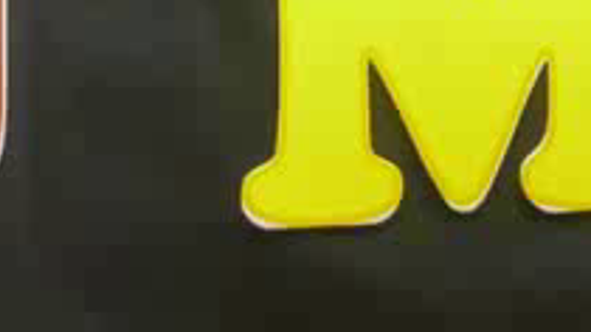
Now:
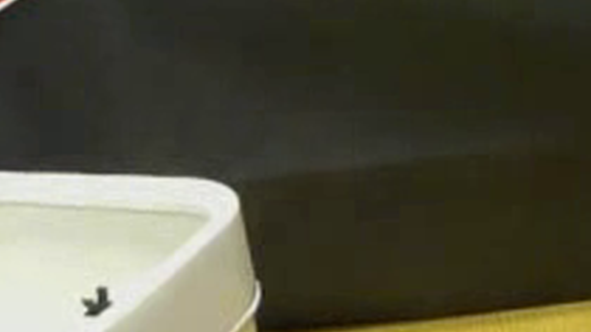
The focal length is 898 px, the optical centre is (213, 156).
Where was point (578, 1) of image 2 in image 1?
[463, 282]
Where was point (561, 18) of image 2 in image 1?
[445, 296]
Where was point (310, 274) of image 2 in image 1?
out of view
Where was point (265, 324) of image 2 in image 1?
out of view
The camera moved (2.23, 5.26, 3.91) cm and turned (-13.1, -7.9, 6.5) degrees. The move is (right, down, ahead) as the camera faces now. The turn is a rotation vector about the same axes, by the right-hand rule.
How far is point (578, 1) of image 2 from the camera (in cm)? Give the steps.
Same point in image 1: (463, 282)
Lens distortion: too large to triangulate
Depth by eye ≈ 55.0 cm
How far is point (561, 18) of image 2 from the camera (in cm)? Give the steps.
Same point in image 1: (445, 296)
Lens distortion: too large to triangulate
Depth by eye ≈ 55.6 cm
